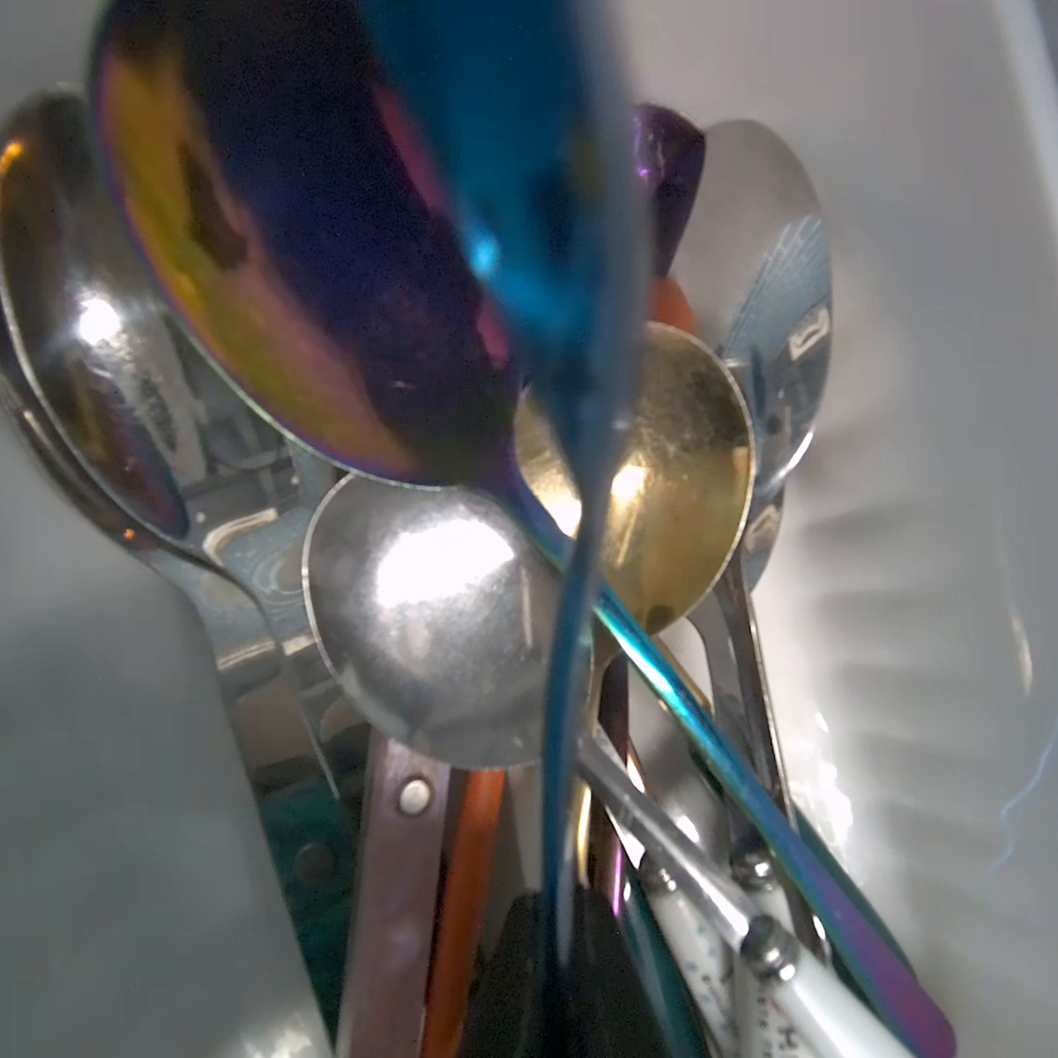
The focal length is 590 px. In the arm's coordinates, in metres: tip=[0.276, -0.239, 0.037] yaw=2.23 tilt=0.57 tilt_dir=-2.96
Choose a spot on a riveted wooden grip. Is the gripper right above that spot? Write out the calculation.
Riveted wooden grip: at (410, 825)
Where the gripper would land: (524, 835)
Offset right in the picture ≈ -0.024 m
Offset up in the picture ≈ 0.013 m
Picture right, in the arm's axes = (cos(yaw), sin(yaw)) = (cos(2.23), sin(2.23)) = (-0.612, 0.790)
Picture up, in the arm's axes = (-sin(yaw), cos(yaw)) = (-0.790, -0.612)
Move = offset right * picture right + offset up * picture up = -0.024 * (-0.612, 0.790) + 0.013 * (-0.790, -0.612) = (0.004, -0.027) m
Target = tip + move = (0.276, -0.239) + (0.004, -0.027) = (0.280, -0.266) m
Distance to move = sqrt(0.004^2 + (-0.027)^2) = 0.027 m
Lined up (within 0.02 m)? 0.027 >= 0.02, so no
